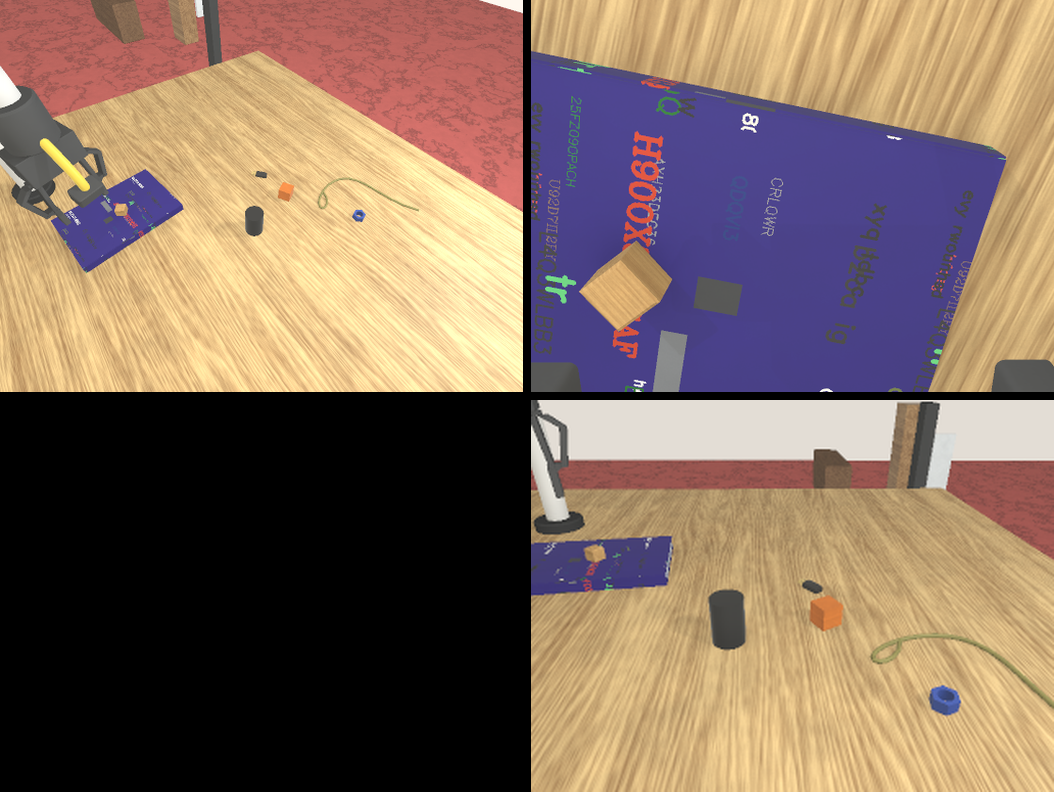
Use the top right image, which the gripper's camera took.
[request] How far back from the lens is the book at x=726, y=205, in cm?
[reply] About 20.2 centimetres.
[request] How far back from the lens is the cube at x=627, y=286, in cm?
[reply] About 19.0 centimetres.
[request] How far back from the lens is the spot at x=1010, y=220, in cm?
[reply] About 22.0 centimetres.
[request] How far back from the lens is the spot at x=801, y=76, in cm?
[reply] About 20.5 centimetres.
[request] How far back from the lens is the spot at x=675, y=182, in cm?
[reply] About 19.9 centimetres.
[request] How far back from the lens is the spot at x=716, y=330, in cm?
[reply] About 21.8 centimetres.
